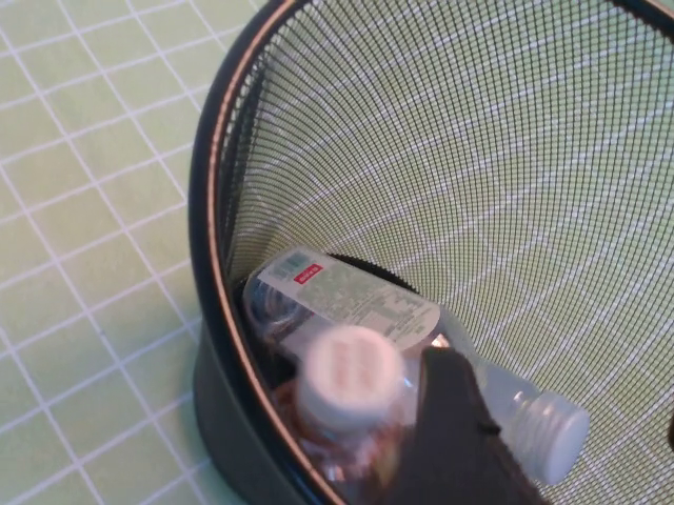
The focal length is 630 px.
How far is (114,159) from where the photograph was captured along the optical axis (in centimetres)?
44.7

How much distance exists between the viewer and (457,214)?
0.506 metres

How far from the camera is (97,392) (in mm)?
389

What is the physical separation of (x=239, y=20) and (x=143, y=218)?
193 millimetres

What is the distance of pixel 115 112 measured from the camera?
46.1 cm

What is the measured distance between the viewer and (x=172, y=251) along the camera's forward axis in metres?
0.433

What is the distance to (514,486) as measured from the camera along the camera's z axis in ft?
0.221

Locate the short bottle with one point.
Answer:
(352, 379)

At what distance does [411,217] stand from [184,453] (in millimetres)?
238

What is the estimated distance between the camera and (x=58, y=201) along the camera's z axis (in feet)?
1.400

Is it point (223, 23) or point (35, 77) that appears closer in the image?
point (35, 77)

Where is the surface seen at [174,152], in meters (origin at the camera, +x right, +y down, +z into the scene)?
(-0.115, -0.079, 0.461)

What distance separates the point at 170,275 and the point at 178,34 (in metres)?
0.200

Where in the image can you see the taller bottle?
[348,301]

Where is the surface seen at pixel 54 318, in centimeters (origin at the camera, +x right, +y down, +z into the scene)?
(-17.3, 3.6, 39.9)

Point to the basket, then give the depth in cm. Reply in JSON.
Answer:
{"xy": [210, 209], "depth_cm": 15.6}

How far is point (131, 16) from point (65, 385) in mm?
285

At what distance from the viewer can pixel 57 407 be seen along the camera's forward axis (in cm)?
38.1

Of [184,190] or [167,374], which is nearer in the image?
[167,374]

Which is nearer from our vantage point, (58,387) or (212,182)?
(212,182)
